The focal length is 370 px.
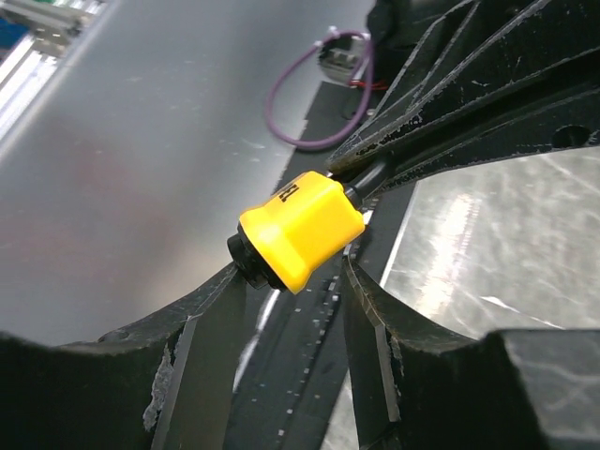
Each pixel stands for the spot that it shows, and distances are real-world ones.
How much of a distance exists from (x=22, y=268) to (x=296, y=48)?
17.61 inches

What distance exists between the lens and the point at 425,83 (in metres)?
0.13

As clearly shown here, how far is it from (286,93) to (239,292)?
0.41 metres

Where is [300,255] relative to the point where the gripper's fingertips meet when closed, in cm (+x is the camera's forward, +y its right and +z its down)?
(-3.1, 0.3, -0.8)

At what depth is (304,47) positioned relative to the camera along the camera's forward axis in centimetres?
51.5

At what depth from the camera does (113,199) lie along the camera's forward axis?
17.87 inches

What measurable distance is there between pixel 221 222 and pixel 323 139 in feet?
0.53

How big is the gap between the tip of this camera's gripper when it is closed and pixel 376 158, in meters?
0.05

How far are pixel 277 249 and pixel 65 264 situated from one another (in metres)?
0.42

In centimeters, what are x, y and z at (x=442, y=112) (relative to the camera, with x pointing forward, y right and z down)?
(11.5, 4.3, -3.5)

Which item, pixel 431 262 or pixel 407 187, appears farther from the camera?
pixel 407 187

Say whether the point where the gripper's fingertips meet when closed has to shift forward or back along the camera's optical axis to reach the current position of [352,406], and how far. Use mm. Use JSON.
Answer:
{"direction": "forward", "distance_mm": 215}

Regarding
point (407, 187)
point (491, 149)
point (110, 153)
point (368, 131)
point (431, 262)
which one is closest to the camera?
point (491, 149)

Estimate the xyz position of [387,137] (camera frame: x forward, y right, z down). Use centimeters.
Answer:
(12.7, 2.8, -3.0)

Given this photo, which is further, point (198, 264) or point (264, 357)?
point (198, 264)

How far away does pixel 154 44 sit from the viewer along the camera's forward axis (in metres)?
0.54

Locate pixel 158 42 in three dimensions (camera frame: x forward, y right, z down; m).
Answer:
(0.537, -0.218, -0.265)

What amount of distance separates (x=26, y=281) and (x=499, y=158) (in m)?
0.50

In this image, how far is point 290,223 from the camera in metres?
0.12

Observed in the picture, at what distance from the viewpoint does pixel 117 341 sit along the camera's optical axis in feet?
0.22

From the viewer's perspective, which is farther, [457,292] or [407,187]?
[407,187]

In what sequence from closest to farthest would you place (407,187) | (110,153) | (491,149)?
(491,149) < (407,187) < (110,153)

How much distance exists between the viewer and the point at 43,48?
550 millimetres

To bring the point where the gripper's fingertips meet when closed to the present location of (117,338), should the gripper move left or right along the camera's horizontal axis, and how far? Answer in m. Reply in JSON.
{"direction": "left", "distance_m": 0.031}

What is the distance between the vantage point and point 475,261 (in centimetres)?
40.6

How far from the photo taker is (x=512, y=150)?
0.11 m

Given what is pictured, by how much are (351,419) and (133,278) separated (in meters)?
0.28
